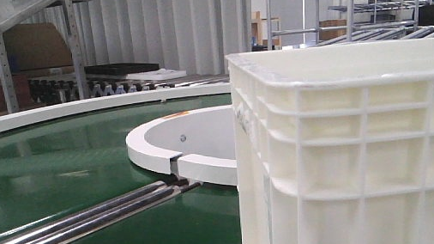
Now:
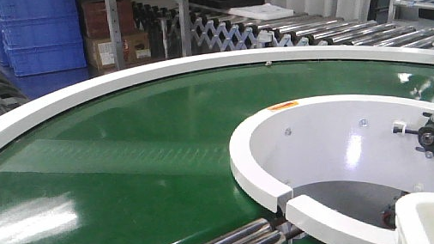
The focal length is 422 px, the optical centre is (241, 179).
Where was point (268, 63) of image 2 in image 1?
[163, 100]
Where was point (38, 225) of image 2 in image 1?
out of view
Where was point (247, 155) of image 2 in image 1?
[142, 142]
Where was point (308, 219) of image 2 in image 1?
[199, 166]
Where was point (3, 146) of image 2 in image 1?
out of view
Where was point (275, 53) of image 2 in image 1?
[169, 92]
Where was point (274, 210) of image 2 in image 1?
[168, 172]
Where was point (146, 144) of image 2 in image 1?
[45, 155]
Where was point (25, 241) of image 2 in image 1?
out of view
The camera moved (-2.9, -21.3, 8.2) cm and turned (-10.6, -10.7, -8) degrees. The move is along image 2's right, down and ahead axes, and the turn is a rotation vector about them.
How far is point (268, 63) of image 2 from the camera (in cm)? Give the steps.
Match in image 1: (163, 100)
Lens distortion: small
Corrected for the turn = (163, 100) rotated by (10.6, 10.7, 8) degrees = (258, 12)
Shift in y = 12 − 63 = -51 px
Pixels from centre = 12 − 179 = -167 px
Depth = (focal length × move down − pixels from centre × move ahead) / shift = (422 × (-21.3) − (-167) × 8.2) / (-51) = (-8988.6 − (-1369.4)) / (-51) = -7619.2 / (-51) = 149.4 cm
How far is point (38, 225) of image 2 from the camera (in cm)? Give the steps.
Match in image 1: out of view, so can't triangulate
Depth by eye ≈ 67.7 cm
